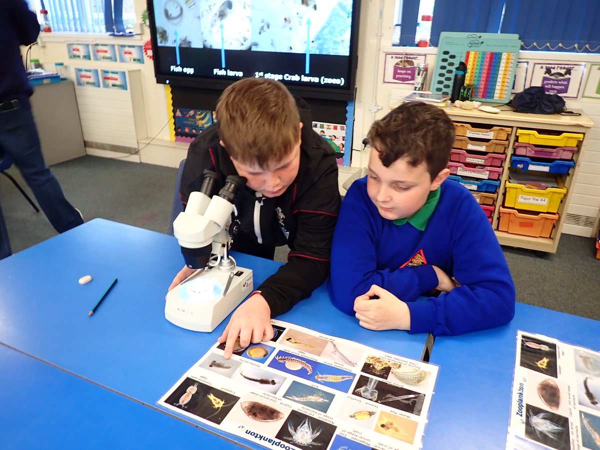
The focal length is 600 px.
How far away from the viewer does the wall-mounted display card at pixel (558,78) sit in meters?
Around 3.22 m
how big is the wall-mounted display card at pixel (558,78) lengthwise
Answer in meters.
Around 0.27 m
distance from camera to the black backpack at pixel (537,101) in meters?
Around 3.09 m
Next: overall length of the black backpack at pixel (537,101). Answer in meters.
Around 0.28 m
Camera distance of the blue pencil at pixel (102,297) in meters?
Around 1.78 m
